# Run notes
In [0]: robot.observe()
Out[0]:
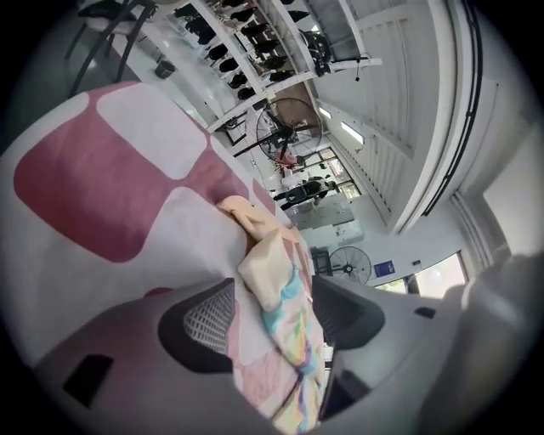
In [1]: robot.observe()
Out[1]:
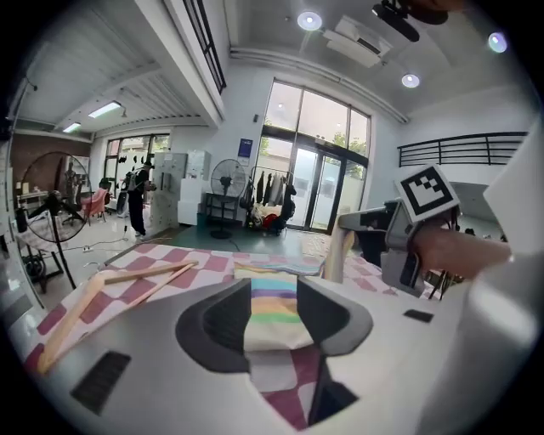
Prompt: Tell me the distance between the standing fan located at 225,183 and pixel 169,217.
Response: I'd say 167cm.

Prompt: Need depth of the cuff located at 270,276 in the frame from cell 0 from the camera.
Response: It's about 13cm away.

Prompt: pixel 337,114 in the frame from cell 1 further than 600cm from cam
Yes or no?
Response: no

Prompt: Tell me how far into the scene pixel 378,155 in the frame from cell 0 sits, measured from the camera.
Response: Around 229cm.

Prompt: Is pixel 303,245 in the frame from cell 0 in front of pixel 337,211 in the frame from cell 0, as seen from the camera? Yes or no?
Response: yes

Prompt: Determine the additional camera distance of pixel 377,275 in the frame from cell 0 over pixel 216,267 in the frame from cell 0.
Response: Depth difference is 206cm.

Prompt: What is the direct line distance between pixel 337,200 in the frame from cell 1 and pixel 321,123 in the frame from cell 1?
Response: It's about 238cm.

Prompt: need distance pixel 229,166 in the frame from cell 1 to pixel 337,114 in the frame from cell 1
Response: Close to 380cm.

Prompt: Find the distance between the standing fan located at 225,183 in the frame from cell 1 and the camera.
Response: It's roughly 215cm from the lens.

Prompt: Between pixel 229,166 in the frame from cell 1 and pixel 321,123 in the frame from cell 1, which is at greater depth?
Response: That's pixel 321,123 in the frame from cell 1.

